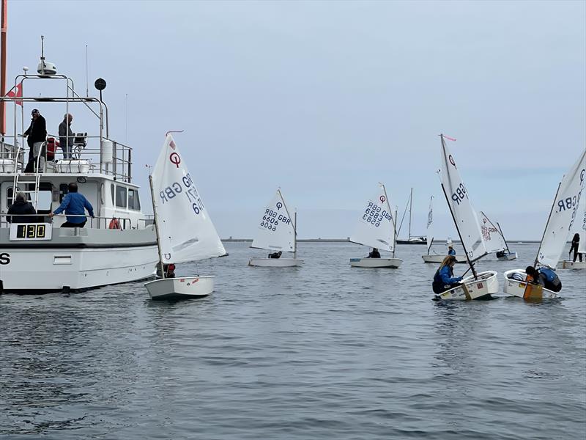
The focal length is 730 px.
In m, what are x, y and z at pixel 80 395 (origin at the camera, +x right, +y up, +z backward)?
(-3.18, -2.62, -10.88)

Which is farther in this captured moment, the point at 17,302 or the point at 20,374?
the point at 17,302

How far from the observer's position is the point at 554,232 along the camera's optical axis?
30484mm

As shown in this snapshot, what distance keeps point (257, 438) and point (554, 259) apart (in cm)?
2460

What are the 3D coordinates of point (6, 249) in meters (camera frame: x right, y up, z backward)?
(-9.20, -0.95, -23.42)

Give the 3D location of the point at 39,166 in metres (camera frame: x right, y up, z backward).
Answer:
(-9.51, 2.00, -27.38)

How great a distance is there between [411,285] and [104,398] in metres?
27.5

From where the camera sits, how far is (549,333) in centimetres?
1877

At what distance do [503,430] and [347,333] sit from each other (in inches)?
356

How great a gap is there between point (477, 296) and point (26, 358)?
17514 millimetres

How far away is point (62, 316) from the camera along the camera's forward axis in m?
19.4

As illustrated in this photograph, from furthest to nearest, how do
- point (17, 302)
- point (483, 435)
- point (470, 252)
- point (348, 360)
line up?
point (470, 252)
point (17, 302)
point (348, 360)
point (483, 435)

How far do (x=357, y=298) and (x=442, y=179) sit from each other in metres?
5.82

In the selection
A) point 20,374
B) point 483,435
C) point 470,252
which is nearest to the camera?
point 483,435

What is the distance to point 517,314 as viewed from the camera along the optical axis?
22516mm

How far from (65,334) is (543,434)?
11.1 m

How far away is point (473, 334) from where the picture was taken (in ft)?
59.7

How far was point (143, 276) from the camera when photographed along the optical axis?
32219 millimetres

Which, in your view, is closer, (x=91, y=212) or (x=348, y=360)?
(x=348, y=360)

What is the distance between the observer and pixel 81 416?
973 cm

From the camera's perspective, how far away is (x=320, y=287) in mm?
35375

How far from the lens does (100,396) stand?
35.7ft

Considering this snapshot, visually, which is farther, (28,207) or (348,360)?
(28,207)
